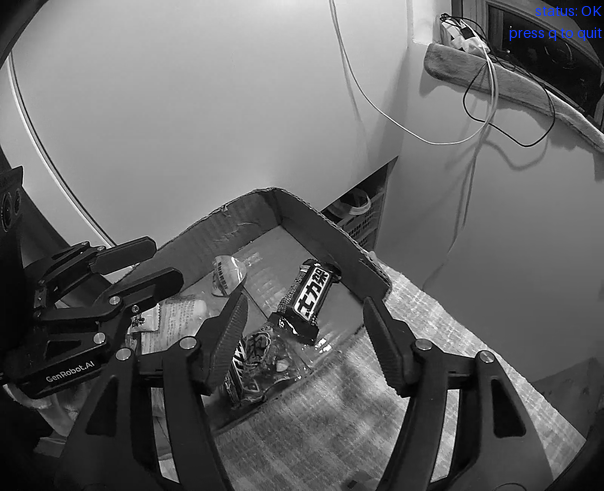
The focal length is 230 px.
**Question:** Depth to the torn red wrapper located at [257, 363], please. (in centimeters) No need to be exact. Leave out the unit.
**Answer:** 15

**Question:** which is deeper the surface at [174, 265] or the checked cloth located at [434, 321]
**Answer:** surface at [174, 265]

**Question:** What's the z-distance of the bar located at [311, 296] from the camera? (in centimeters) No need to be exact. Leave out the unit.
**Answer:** 18

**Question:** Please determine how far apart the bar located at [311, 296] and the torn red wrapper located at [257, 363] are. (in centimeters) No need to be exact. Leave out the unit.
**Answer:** 7

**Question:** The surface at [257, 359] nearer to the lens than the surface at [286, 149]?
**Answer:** yes

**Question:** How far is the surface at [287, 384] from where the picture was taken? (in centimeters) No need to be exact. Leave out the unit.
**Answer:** 12

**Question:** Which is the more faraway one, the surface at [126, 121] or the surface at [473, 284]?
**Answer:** surface at [473, 284]

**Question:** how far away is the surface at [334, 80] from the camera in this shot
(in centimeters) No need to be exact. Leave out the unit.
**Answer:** 29

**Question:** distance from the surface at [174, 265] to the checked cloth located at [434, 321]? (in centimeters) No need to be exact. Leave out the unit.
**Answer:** 26

